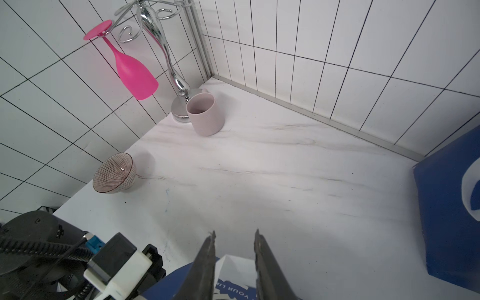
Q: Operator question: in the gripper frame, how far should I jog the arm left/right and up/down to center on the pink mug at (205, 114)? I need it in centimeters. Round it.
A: Aligning the claw with the pink mug at (205, 114) in the gripper's own frame takes 8 centimeters to the left and 4 centimeters down.
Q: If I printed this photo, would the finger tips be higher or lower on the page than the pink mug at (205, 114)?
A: In the photo, the finger tips appear lower than the pink mug at (205, 114).
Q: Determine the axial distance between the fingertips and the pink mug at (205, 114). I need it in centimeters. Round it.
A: The remaining forward travel before the fingers are even with the pink mug at (205, 114) is 40 centimeters.
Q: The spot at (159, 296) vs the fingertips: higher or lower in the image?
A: The spot at (159, 296) is lower in the image.
